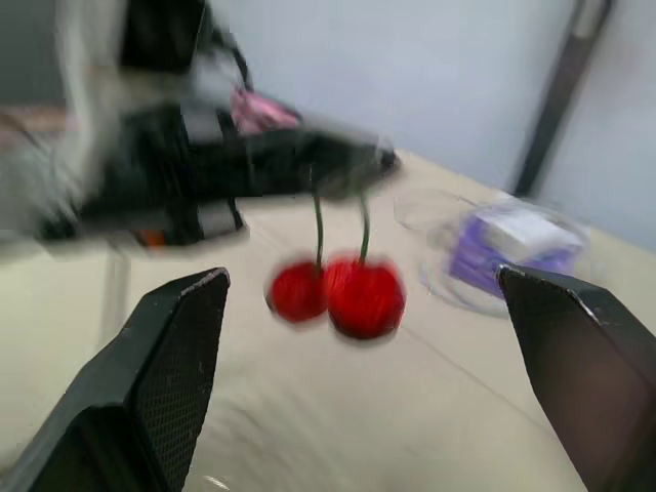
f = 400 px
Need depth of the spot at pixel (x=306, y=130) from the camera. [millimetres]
about 129 mm
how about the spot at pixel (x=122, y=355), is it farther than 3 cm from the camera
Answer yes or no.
yes
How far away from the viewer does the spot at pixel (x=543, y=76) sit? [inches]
about 28.9 in
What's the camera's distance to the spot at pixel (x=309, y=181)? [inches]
about 5.0 in
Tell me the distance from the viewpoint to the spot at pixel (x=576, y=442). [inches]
about 2.8 in
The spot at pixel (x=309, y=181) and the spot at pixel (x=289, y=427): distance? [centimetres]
about 25.7 cm
